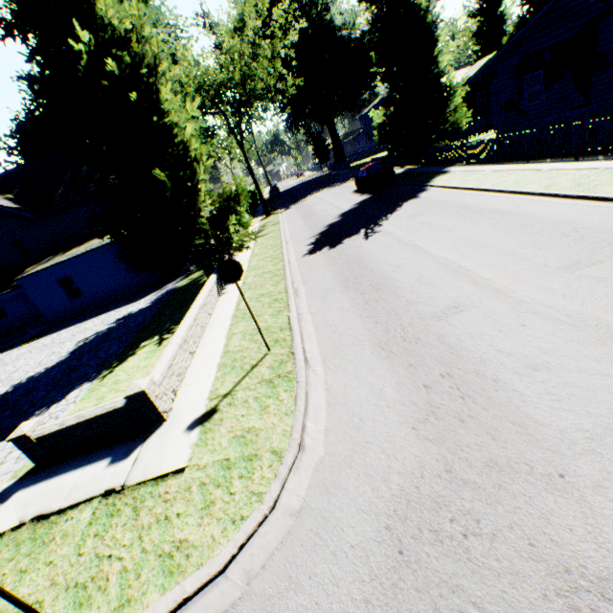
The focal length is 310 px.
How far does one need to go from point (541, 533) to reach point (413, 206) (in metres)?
14.1

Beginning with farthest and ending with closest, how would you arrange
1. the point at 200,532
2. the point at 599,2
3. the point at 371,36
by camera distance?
the point at 371,36, the point at 599,2, the point at 200,532

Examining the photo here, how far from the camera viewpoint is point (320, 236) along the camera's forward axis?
16.1 m

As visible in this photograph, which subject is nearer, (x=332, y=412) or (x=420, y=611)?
(x=420, y=611)

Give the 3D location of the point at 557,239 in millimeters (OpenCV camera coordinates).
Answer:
(5918, -1567, 7215)

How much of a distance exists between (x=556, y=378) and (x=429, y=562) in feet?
9.33

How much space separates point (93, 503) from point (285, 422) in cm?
330

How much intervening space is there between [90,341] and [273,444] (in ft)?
42.4

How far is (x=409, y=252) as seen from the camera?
9758mm

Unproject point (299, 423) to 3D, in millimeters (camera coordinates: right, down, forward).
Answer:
(-113, 1844, 4816)

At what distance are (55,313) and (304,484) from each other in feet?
77.0

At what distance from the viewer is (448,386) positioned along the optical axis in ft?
14.9

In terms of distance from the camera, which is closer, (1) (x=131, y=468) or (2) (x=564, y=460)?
(2) (x=564, y=460)

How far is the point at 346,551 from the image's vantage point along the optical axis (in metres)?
3.15

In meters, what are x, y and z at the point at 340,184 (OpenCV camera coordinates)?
(3.92, -14.08, 35.34)

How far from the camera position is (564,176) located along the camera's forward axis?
1060 centimetres

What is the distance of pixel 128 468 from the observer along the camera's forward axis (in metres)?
5.29

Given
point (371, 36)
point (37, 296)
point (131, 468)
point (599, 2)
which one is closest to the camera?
point (131, 468)

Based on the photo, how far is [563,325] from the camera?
4.82m

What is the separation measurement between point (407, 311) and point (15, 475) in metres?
8.92

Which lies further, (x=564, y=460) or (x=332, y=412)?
(x=332, y=412)

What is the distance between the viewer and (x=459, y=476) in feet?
11.2

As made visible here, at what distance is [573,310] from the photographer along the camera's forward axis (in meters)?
5.02
